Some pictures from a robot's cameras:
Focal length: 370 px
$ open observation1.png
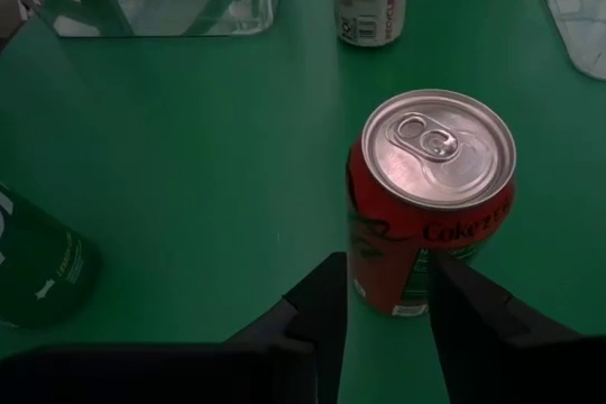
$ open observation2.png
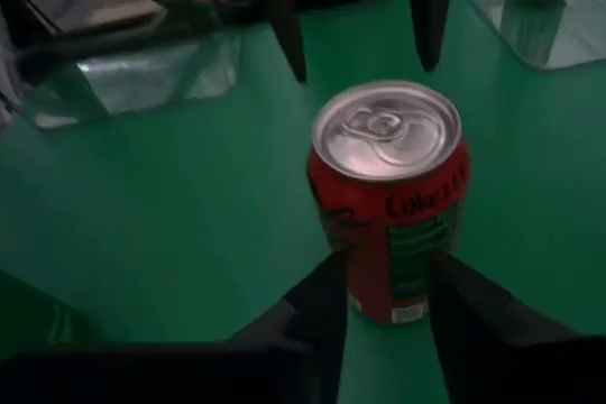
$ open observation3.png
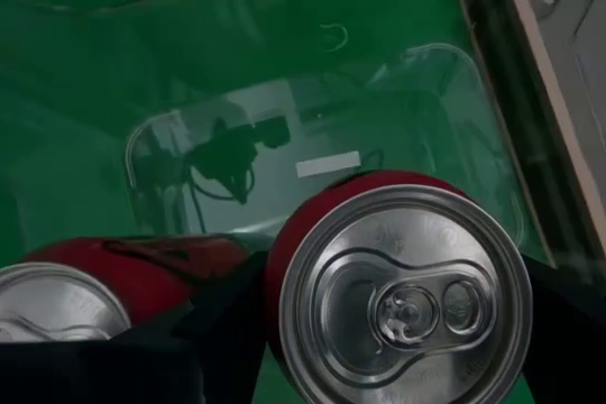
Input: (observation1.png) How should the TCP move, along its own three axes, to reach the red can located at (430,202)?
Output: 1.8 cm to the right, then 1.4 cm up, then 1.6 cm forward
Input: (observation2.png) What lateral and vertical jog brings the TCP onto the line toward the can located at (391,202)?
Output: 0.6 cm to the right, then 1.2 cm up
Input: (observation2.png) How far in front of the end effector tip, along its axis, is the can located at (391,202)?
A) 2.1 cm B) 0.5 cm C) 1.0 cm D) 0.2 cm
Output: A
